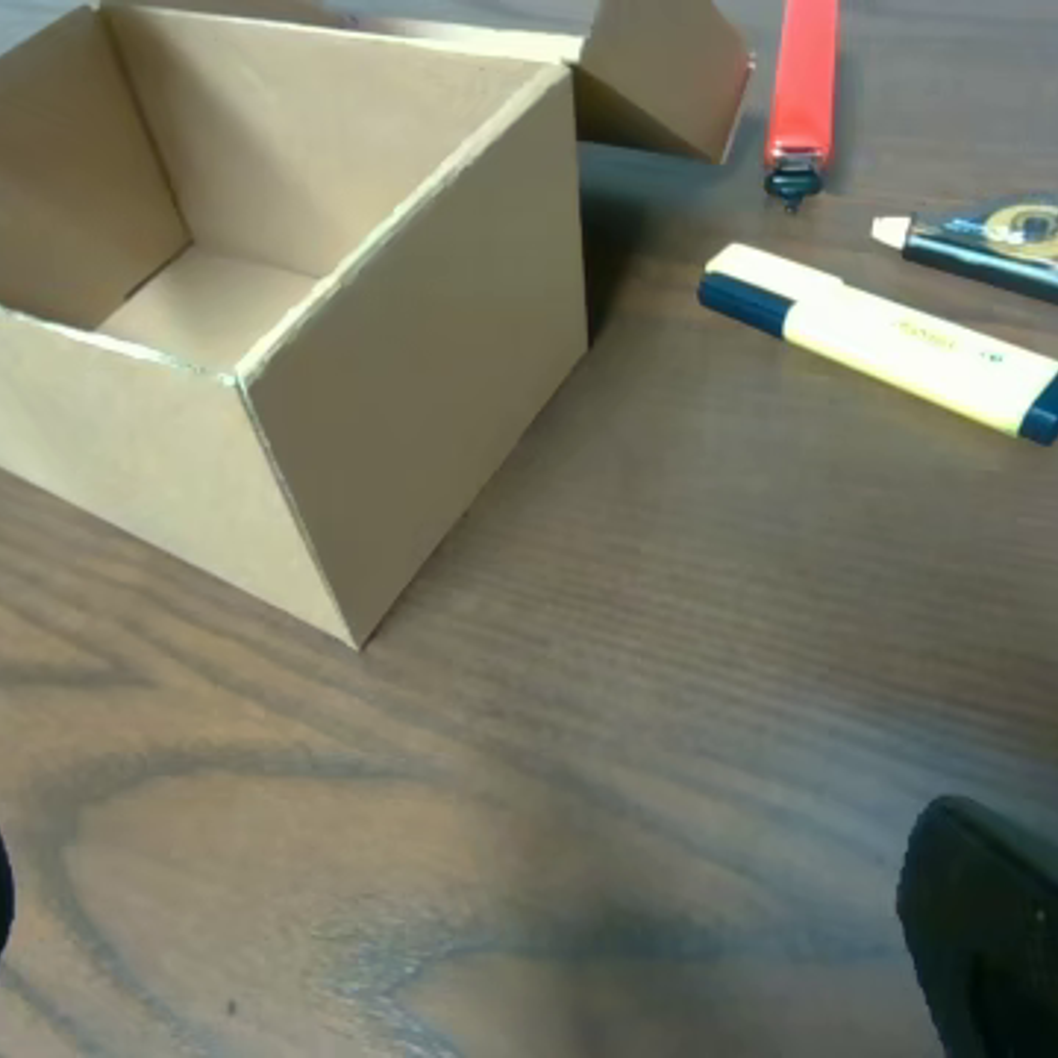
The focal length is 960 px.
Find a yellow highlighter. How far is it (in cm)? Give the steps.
Position in the image: (991, 380)
Edges: (877, 378), (904, 310)
Apparent span = √((904 − 877)² + (378 − 310)²) = 73 px
Actual span ≈ 2.2 cm
Distance from the camera = focal length × actual span / apparent span = 960 × 2.2 / 73 = 28.9 cm
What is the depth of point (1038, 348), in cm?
29.0
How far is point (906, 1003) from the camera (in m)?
0.185
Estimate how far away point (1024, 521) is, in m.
0.251
